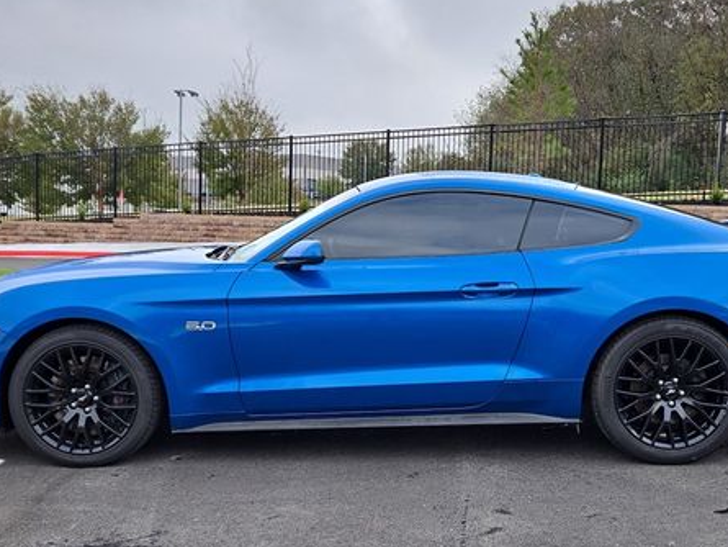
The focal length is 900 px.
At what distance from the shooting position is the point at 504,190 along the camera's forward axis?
476 centimetres

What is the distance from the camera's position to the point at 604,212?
15.6 ft

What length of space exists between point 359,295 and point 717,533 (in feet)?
6.50

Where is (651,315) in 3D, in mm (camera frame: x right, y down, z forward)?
(1475, 214, 4558)

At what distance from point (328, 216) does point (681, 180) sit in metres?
17.6

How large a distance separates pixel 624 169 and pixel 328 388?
17355 millimetres

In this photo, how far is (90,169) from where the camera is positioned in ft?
91.8

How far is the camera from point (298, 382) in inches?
179

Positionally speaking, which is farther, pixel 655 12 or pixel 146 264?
pixel 655 12

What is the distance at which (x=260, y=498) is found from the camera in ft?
13.7

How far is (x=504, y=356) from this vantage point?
4534mm

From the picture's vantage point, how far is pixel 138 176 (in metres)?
26.7

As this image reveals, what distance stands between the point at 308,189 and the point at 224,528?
1994 cm

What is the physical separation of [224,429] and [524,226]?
1.90 meters

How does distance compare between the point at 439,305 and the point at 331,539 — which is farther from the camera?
the point at 439,305

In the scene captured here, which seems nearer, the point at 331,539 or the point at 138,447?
the point at 331,539

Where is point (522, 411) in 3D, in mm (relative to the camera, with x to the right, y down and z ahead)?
(824, 717, 4610)

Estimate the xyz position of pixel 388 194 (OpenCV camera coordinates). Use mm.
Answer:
(130, -415, 4738)

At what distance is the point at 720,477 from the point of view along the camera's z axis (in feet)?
14.3

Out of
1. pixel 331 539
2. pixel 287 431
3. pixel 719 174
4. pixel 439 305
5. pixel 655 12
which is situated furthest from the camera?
pixel 655 12

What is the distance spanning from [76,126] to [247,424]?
37.0 meters

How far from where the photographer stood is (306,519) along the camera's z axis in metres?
3.88

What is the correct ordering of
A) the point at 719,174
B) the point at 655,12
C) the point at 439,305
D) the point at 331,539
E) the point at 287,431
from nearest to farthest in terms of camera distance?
the point at 331,539
the point at 439,305
the point at 287,431
the point at 719,174
the point at 655,12
